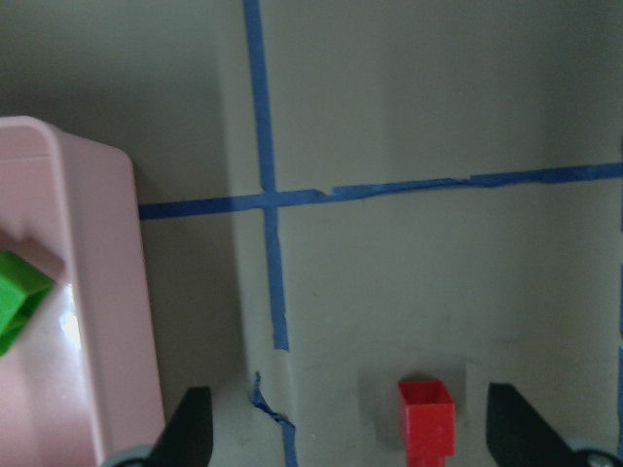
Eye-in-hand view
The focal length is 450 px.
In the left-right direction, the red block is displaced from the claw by 60 mm to the right.
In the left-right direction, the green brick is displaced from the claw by 187 mm to the left.
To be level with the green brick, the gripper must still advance 114 mm.
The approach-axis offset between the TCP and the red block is 124 mm.
